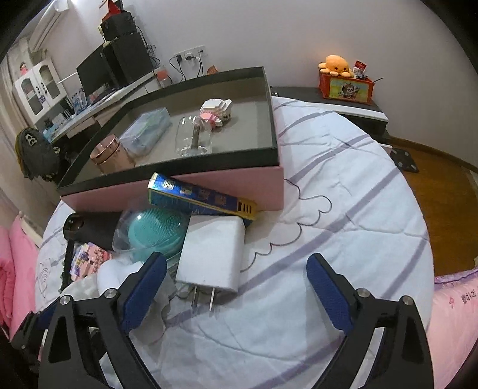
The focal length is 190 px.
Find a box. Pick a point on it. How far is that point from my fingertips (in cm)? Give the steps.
Where the fingertips would meet: pixel (237, 256), depth ≈ 12.9 cm
Box: pixel (166, 192), depth ≈ 11.7 cm
Forward = object depth - fingertip depth = 11.7 - 12.9 = -1.2 cm
Right of the fingertips ≈ -4.7 cm
Down from the fingertips ≈ -4.5 cm
Total distance = sqrt(forward^2 + right^2 + down^2) = sqrt((-1.2)^2 + (-4.7)^2 + (-4.5)^2) = 6.6 cm
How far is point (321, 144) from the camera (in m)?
0.18
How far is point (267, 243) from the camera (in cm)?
13.2
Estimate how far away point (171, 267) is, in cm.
12.8
